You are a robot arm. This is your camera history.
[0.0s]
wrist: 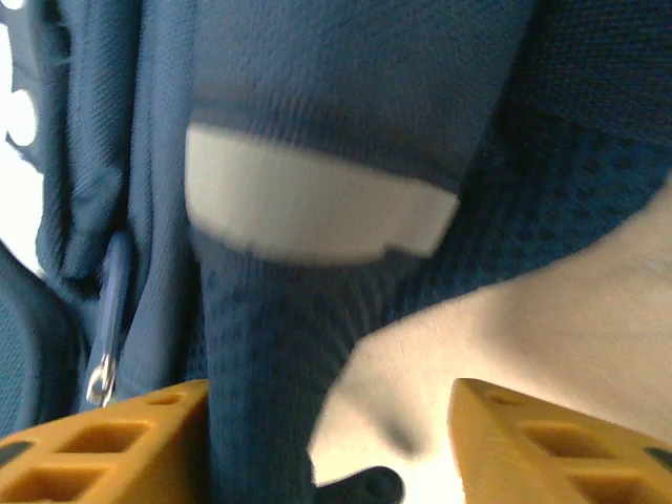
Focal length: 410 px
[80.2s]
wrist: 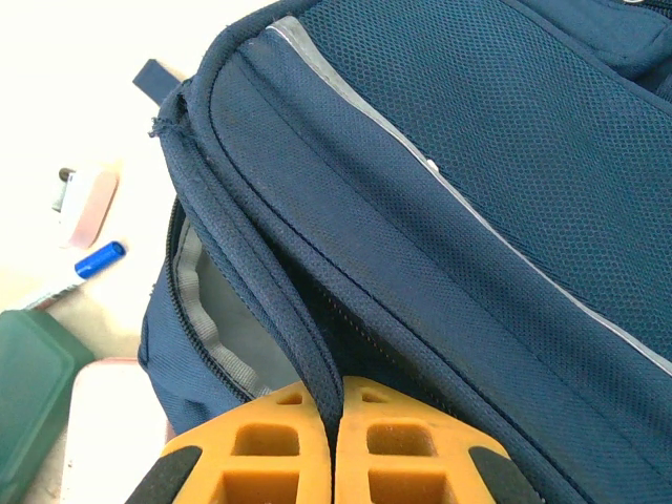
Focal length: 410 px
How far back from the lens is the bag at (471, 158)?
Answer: 5.2 inches
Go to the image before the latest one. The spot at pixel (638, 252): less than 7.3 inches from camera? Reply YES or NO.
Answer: YES
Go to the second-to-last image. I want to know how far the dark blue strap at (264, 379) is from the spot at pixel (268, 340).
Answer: 0.3 inches
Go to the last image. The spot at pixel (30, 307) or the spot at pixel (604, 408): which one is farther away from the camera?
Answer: The spot at pixel (30, 307)
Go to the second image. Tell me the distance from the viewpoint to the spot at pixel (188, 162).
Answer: 3.6 inches
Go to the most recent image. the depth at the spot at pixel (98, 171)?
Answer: 11.5 inches
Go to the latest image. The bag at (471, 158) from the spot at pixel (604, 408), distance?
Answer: 3.2 inches
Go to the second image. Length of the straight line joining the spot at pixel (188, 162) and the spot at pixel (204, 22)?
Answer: 11.2 inches
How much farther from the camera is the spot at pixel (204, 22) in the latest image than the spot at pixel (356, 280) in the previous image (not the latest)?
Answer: 9.9 inches
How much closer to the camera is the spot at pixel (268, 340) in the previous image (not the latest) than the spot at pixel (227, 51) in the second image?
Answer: 1.8 inches
